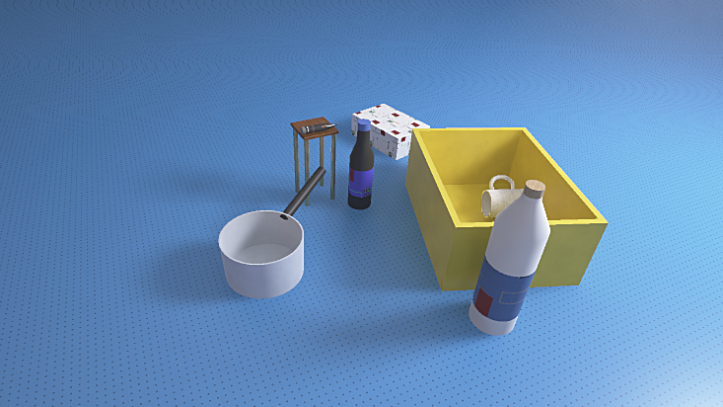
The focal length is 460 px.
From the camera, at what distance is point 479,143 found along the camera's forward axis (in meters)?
1.207

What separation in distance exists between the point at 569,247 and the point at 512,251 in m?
0.236

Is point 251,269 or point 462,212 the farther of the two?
point 462,212

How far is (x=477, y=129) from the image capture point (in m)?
1.183

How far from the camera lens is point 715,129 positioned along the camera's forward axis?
1.657 meters

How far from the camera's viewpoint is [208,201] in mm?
1160

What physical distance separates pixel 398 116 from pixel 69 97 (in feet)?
3.895

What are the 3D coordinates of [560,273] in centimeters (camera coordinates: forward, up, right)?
(95.9, -14.4, 41.2)

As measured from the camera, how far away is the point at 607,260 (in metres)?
1.059

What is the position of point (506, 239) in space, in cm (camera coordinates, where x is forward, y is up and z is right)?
(74.6, -5.8, 23.4)

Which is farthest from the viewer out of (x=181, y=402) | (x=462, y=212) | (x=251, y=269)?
(x=462, y=212)

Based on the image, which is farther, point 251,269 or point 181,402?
point 251,269

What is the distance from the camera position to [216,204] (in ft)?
3.767

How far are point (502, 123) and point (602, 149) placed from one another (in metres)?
0.323

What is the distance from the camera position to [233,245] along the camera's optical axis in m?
0.979

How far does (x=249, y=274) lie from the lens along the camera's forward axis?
865mm

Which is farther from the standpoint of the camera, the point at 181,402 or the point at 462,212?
the point at 462,212

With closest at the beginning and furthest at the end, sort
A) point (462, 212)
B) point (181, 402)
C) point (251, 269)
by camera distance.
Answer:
point (181, 402) → point (251, 269) → point (462, 212)

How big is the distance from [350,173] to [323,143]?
0.384 feet

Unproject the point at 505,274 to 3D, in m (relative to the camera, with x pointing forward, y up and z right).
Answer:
(0.779, -0.119, 0.243)

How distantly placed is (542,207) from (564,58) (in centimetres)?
179.4

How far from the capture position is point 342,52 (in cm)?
215.3

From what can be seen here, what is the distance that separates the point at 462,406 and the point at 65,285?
0.794 meters
